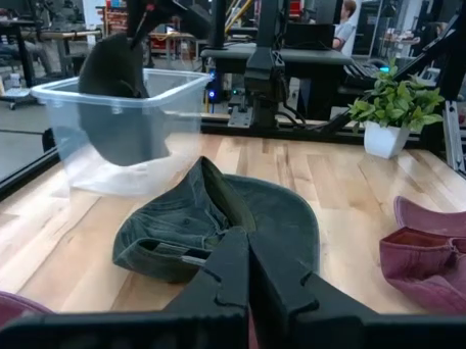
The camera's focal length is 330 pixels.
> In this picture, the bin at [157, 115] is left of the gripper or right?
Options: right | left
left
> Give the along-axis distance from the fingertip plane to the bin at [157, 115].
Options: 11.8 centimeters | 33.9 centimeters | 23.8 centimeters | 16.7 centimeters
33.9 centimeters
